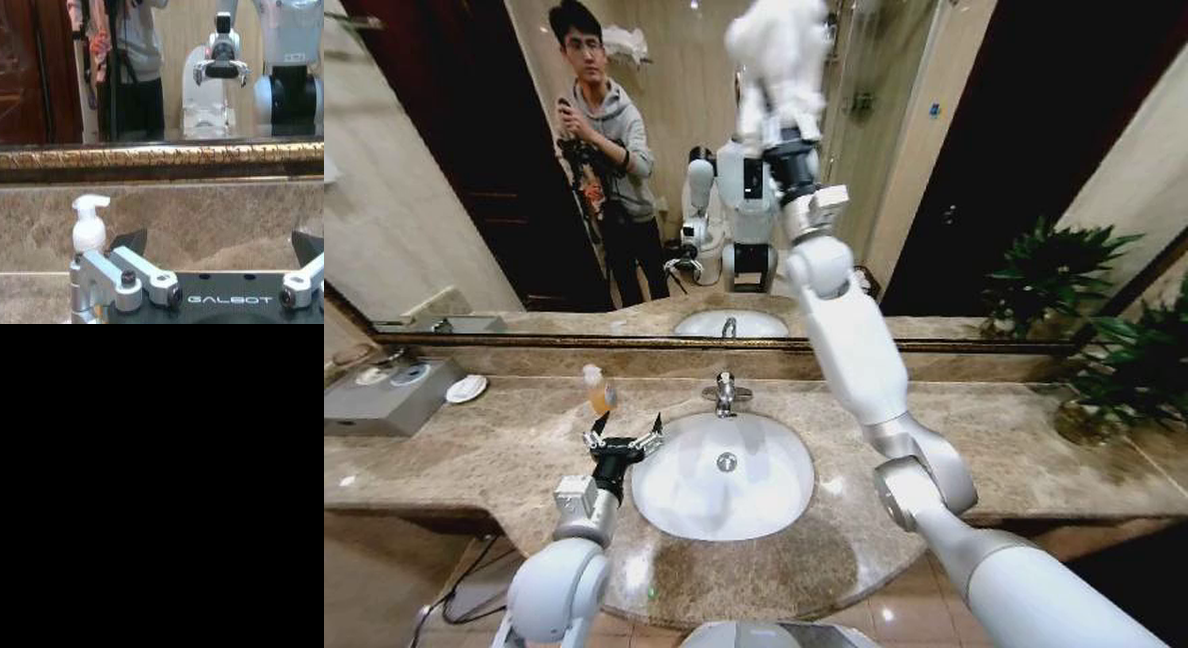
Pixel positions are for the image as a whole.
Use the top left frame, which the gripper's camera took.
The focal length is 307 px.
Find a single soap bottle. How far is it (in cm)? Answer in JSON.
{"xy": [90, 225], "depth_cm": 33.5}
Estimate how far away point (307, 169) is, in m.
0.40
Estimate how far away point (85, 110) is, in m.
1.57
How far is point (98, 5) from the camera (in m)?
1.28
